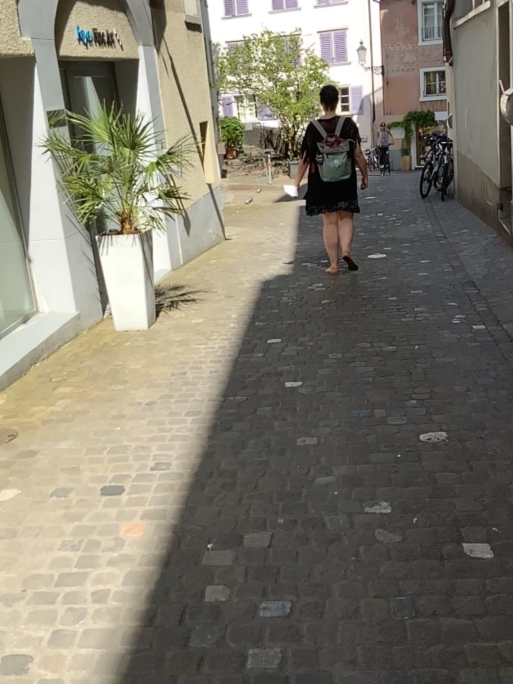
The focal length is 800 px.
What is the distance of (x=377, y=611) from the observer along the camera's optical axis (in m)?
2.36

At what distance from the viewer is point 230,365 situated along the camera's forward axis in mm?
4758

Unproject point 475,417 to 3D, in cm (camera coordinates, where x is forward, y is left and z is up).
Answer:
(369, -101, -35)

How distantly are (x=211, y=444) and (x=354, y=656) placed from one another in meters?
1.55

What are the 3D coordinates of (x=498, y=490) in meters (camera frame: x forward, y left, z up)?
(3.00, -0.90, -0.55)

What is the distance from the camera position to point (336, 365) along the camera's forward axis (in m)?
4.64

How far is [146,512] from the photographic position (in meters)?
3.04

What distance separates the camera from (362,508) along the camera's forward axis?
294cm

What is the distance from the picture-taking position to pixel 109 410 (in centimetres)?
413

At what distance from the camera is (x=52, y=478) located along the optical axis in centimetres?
338

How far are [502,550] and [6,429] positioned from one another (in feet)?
8.10

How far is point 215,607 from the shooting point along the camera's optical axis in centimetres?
244

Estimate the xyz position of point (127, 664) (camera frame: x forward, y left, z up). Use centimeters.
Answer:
(223, 34, -86)

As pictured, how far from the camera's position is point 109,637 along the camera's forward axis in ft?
7.70
